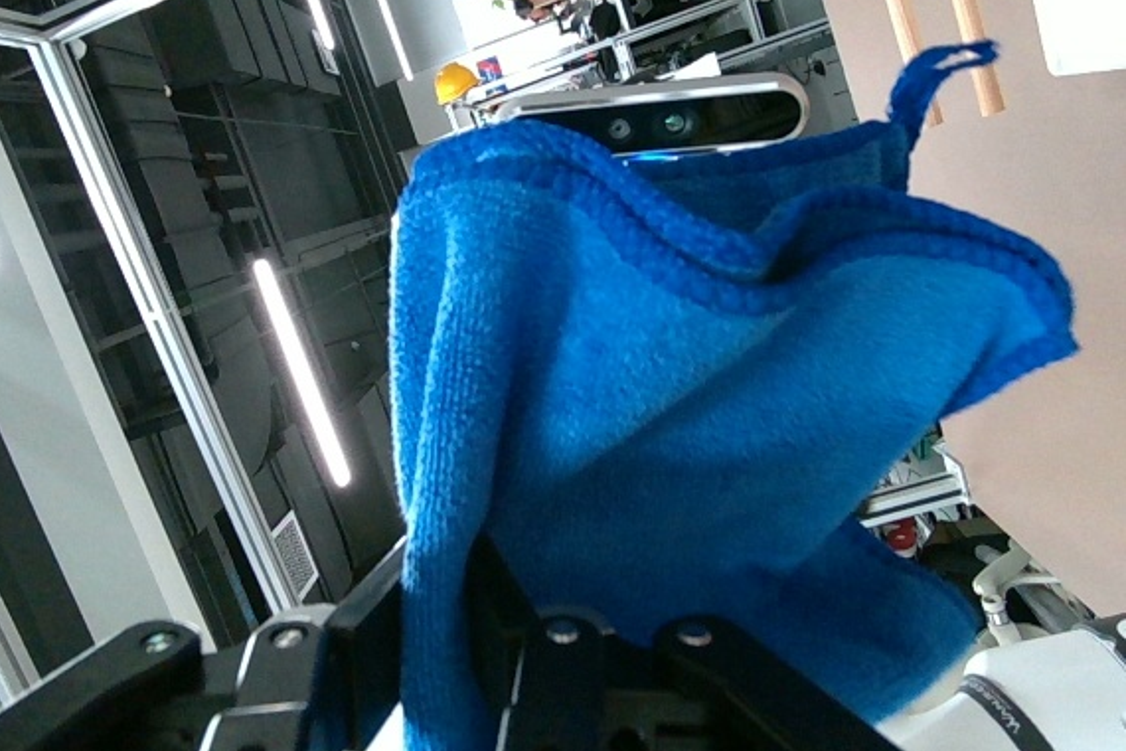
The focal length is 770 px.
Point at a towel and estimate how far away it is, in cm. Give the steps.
Location: (692, 412)
Edge pixels: (394, 437), (1029, 372)
Size in the image = √((1029 − 394)² + (437 − 372)²) = 638 px
Real size ≈ 11.1 cm
Depth = focal length × real size / size in the image = 770 × 11.1 / 638 = 13.4 cm
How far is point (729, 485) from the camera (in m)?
0.139
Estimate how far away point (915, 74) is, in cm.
14.8
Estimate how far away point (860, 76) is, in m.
1.076
